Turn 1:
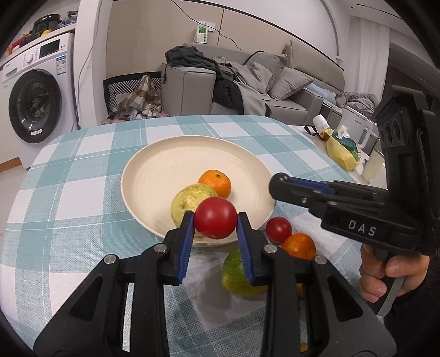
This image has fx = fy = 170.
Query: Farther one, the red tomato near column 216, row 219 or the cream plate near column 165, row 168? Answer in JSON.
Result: {"answer": "cream plate"}
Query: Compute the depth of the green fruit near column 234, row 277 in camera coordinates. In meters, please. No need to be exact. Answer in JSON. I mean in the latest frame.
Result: {"answer_m": 0.11}
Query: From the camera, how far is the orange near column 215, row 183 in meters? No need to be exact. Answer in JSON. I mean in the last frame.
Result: {"answer_m": 0.19}
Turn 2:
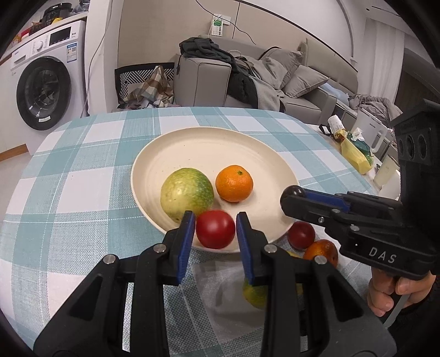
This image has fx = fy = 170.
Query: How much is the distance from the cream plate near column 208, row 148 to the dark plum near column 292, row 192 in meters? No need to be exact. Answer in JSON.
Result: {"answer_m": 0.15}
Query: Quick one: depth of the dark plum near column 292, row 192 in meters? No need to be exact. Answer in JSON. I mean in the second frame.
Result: {"answer_m": 0.14}
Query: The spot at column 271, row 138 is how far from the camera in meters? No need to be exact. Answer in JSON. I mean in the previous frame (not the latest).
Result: {"answer_m": 0.39}
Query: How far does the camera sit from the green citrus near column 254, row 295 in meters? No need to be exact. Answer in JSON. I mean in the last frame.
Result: {"answer_m": 0.09}
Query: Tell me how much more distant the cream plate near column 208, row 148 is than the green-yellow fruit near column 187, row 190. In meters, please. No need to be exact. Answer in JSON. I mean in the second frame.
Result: {"answer_m": 0.12}
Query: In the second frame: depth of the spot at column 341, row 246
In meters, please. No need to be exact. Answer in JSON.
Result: {"answer_m": 0.08}
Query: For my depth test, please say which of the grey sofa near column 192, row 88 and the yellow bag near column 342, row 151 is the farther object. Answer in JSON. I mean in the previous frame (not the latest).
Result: {"answer": "grey sofa"}
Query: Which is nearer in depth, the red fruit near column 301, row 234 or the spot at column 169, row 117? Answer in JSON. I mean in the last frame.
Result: {"answer": "red fruit near column 301, row 234"}
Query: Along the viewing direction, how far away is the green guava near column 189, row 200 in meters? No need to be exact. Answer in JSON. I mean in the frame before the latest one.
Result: {"answer_m": 0.14}
